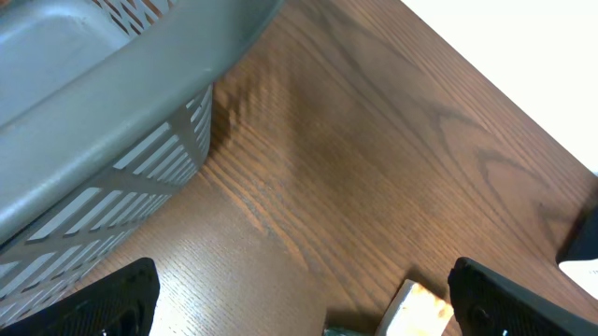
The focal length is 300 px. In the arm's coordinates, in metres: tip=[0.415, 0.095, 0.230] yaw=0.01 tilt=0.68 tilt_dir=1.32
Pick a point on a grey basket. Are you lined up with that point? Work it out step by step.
Grey basket: at (105, 124)
Spot straight below the gripper: (254, 242)
Error right in the picture ~ -0.055 m
Error up in the picture ~ 0.041 m
Picture right, in the arm's axes = (cos(yaw), sin(yaw)) = (cos(0.01), sin(0.01)) = (1.000, 0.010)
Picture up, in the arm's axes = (-sin(yaw), cos(yaw)) = (-0.010, 1.000)
Move = error right * picture right + error up * picture up = -0.055 * (1.000, 0.010) + 0.041 * (-0.010, 1.000) = (-0.055, 0.040) m
Goal = tip + move = (0.415, 0.095) + (-0.055, 0.040) = (0.360, 0.135) m
Distance to move = sqrt((-0.055)**2 + 0.040**2) = 0.068 m
Lined up (within 0.02 m)? 0.068 >= 0.02, so no
